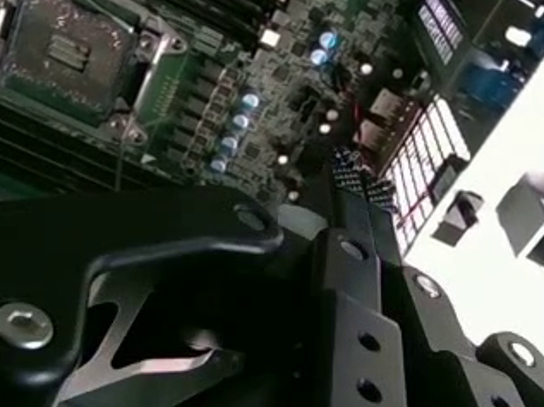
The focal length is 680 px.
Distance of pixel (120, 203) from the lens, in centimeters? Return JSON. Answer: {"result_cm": 10.2}
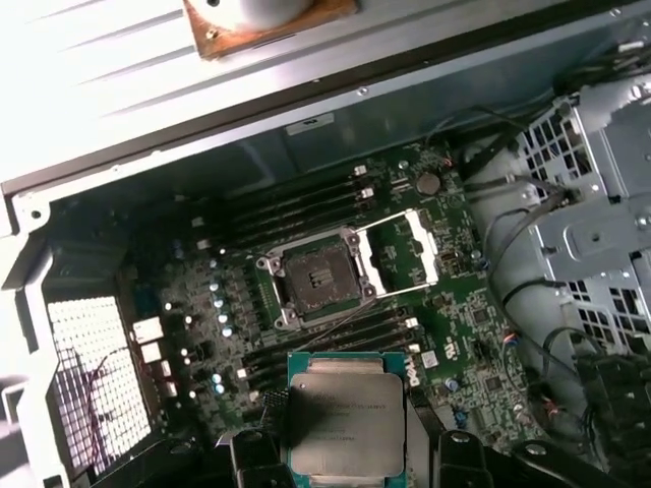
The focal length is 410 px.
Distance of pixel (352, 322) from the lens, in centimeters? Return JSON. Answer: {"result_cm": 34.8}
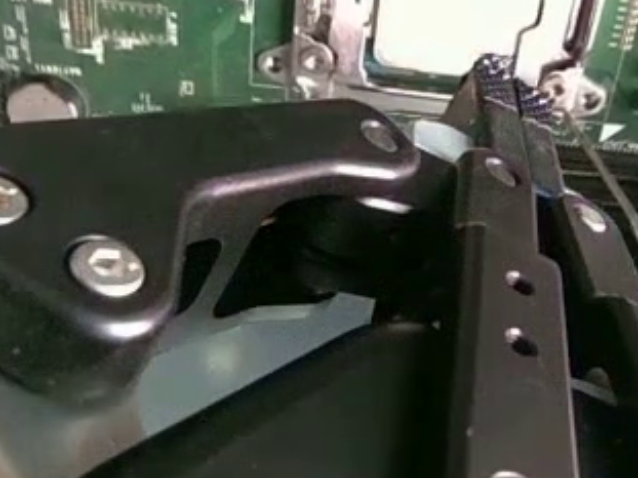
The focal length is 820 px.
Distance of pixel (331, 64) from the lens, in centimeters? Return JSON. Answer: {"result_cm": 22.9}
